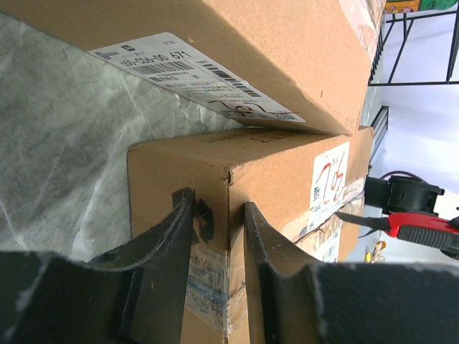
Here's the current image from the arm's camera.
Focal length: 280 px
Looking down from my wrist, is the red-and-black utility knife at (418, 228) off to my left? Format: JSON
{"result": false}
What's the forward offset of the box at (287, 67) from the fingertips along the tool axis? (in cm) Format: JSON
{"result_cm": 3.7}
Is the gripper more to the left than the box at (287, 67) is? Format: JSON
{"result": true}
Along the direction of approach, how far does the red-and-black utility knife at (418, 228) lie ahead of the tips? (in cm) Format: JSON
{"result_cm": 3.2}
